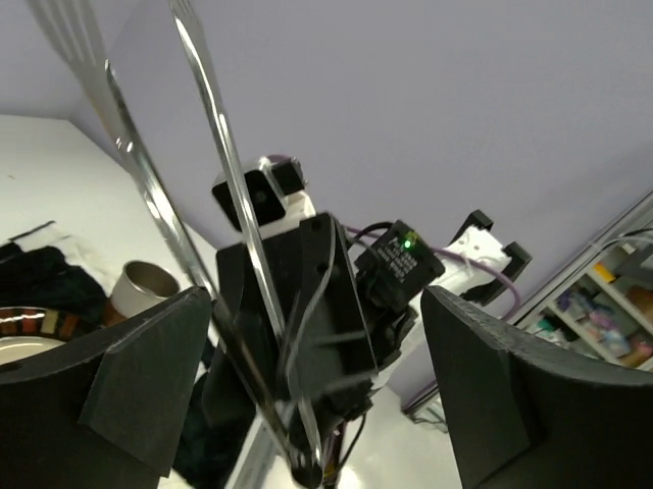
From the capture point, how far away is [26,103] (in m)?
0.75

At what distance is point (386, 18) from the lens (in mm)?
743

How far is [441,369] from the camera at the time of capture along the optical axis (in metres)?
0.13

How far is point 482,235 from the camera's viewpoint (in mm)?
493

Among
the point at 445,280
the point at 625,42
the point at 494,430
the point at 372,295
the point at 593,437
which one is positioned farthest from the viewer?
the point at 625,42

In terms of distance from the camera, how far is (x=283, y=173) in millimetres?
283

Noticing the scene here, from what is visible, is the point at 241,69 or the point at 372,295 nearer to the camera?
the point at 372,295

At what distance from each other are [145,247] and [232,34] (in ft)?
1.49

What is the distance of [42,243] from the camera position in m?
0.54

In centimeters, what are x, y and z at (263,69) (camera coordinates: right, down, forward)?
(-13.3, -36.5, 80.1)

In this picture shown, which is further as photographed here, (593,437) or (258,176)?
(258,176)

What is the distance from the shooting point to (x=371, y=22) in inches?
29.47

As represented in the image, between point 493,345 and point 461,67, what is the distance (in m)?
0.79

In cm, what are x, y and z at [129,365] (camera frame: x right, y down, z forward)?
(-4.6, 2.6, 9.0)

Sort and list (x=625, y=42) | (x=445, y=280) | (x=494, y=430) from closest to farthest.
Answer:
(x=494, y=430) < (x=445, y=280) < (x=625, y=42)

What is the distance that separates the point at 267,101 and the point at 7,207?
48.5cm

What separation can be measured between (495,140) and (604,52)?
9.03 inches

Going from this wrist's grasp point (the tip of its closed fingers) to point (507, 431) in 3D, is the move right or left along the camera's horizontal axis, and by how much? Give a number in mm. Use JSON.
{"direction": "right", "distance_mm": 42}

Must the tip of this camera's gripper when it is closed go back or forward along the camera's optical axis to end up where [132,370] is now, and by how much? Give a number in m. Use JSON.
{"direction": "back", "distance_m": 0.058}

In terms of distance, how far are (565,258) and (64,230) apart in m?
0.91

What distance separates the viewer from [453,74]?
75.3 cm

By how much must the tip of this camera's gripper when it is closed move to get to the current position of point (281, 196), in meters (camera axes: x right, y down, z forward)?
(-0.029, -0.055, 0.137)

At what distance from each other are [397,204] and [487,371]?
761mm

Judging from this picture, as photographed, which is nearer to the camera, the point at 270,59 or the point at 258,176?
the point at 258,176

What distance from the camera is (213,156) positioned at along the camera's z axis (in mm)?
864

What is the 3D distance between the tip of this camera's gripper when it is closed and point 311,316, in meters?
0.06

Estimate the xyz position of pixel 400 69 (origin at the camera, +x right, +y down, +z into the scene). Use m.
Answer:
(0.137, -0.348, 0.764)
